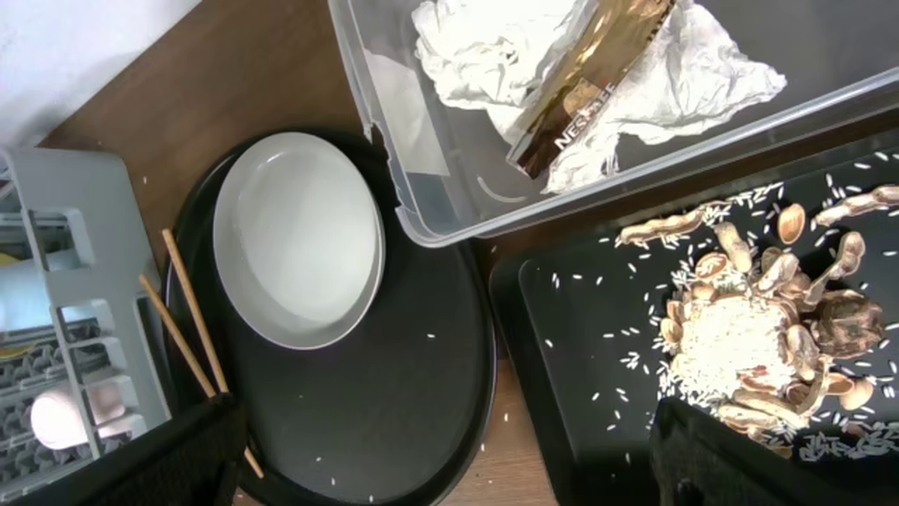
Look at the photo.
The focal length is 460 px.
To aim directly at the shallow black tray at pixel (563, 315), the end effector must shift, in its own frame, down.
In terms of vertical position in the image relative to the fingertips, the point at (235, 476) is further down.
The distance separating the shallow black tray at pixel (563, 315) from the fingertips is 9.6 inches.
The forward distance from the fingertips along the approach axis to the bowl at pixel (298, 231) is 12.2 inches.
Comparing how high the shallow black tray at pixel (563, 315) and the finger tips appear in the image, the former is higher.
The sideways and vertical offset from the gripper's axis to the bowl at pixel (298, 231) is 5.3 inches to the left and 3.3 inches down.
